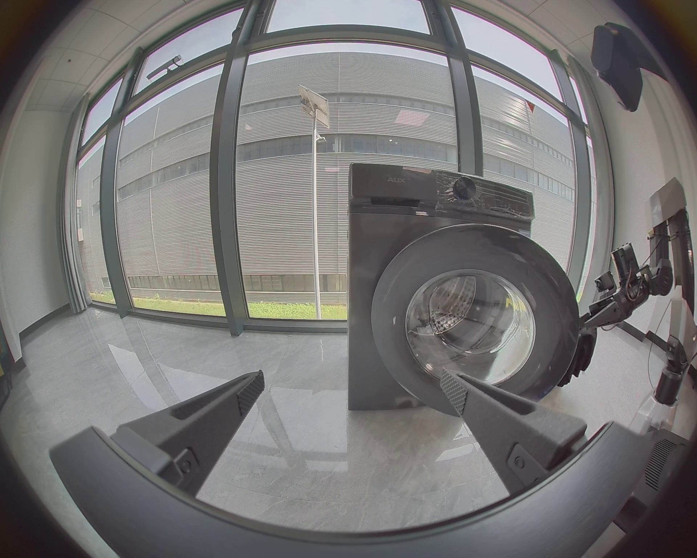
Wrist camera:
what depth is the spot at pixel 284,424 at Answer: 57.4 cm
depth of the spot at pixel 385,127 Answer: 90.6 cm
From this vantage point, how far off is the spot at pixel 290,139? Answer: 92.5 cm
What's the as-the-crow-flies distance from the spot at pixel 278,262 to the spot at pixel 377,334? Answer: 86.4 cm
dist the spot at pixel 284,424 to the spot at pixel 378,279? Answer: 63.2 cm
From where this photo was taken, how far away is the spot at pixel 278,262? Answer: 113.9 cm
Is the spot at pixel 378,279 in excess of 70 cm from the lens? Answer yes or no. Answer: No
